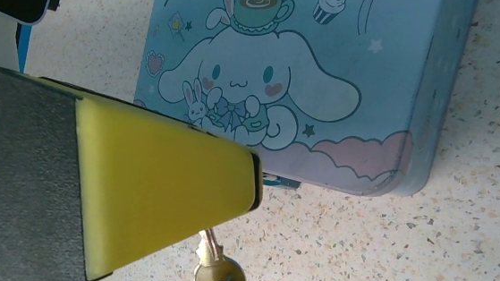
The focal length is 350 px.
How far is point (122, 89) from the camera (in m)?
0.39
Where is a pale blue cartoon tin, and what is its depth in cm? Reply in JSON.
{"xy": [319, 63], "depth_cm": 15.1}
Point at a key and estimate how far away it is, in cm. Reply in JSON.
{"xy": [216, 268], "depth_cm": 10.0}
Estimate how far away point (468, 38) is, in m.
0.18
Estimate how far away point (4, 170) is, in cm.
6.5
